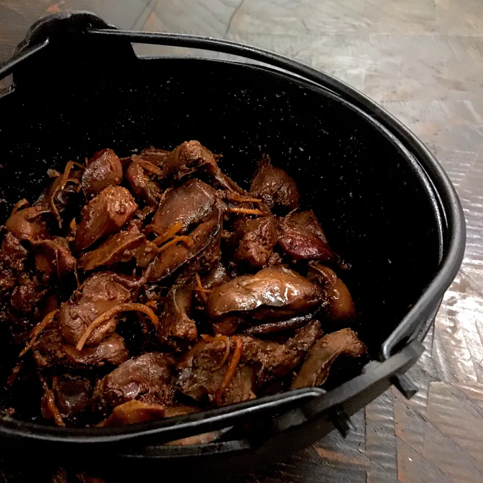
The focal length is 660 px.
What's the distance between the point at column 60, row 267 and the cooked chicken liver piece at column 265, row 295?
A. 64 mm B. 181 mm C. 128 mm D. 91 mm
D.
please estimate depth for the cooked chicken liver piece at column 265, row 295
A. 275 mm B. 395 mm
A.
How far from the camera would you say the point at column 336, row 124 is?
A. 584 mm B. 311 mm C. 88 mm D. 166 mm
B.
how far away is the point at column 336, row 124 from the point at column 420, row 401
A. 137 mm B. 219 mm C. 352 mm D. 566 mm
A.
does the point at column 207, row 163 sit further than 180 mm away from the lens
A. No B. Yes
B.
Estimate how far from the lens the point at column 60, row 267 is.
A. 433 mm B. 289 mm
B.
